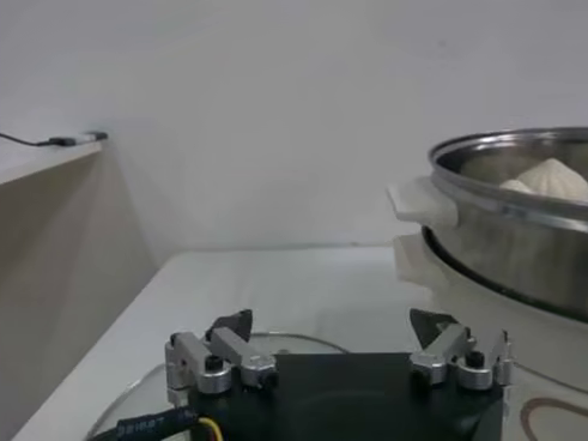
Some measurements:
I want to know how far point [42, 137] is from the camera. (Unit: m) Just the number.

0.691

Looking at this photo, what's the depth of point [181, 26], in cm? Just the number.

60.1

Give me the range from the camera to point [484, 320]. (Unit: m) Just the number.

0.291

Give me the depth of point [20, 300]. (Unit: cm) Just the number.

80.5

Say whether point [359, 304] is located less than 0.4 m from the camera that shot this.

Nope.

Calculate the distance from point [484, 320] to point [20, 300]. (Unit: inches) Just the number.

34.1

